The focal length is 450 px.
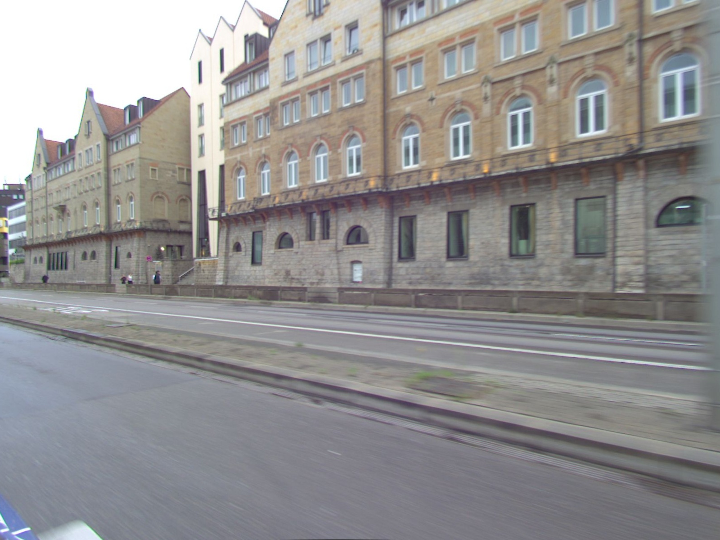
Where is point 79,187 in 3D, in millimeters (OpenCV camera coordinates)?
(-33230, -9518, 51795)

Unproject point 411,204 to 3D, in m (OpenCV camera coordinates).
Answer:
(2.68, -3.30, 23.62)

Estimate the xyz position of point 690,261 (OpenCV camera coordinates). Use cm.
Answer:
(1158, -29, 1629)

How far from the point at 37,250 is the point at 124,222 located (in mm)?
28184

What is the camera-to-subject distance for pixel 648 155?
16.5 m

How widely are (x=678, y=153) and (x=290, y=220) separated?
1989 centimetres

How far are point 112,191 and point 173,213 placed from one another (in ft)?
25.0

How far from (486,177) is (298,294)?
10.8m

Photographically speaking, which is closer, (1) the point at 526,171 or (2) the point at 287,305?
(1) the point at 526,171

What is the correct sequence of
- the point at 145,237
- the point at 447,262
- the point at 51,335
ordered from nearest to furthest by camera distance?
1. the point at 51,335
2. the point at 447,262
3. the point at 145,237

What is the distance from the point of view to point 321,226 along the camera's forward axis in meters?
26.9

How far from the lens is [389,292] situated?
64.5 ft

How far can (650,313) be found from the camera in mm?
13682

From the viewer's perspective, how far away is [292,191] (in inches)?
1126

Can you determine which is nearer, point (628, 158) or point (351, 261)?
point (628, 158)

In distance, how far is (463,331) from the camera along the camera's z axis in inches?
502

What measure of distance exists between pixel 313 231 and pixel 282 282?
150 inches

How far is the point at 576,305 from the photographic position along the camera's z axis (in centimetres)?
1501

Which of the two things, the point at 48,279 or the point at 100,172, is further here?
the point at 48,279

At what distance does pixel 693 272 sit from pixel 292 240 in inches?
792

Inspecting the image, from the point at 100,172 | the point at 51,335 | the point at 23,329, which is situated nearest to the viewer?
the point at 51,335

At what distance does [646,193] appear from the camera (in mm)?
17128

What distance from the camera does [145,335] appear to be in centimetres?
1027
